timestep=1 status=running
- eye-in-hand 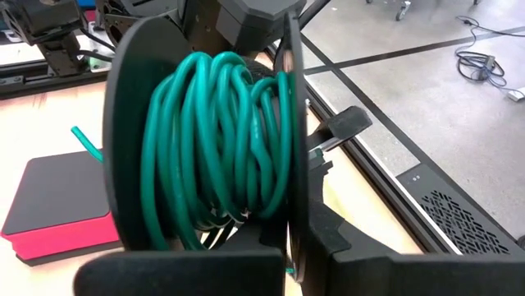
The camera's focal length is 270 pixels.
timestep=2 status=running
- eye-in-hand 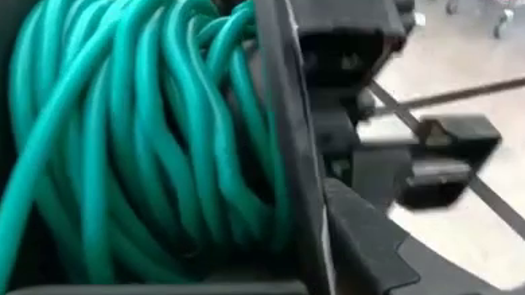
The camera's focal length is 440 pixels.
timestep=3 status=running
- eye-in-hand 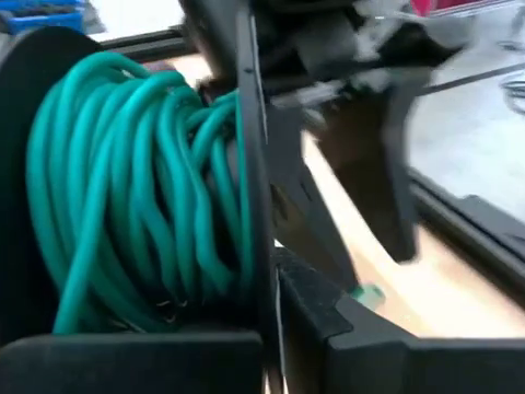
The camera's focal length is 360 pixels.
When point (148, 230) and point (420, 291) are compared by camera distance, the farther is point (420, 291).
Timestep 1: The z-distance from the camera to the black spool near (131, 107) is 7.8 cm.
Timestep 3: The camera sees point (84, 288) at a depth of 7.1 cm.
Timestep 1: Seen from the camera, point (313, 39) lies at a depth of 218.4 cm.
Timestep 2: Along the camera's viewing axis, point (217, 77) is 8.6 cm out.
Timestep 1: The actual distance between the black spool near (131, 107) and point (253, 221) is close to 4.9 cm.
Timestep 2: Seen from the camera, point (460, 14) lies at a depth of 287.7 cm.
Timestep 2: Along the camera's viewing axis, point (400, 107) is 199.1 cm out.
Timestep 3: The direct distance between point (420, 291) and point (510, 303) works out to 4.8 cm.
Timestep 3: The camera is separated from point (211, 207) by 8.0 cm.
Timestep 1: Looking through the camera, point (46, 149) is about 37.3 cm away.
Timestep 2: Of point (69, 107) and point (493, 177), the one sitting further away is point (493, 177).
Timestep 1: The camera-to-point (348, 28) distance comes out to 233.6 cm.
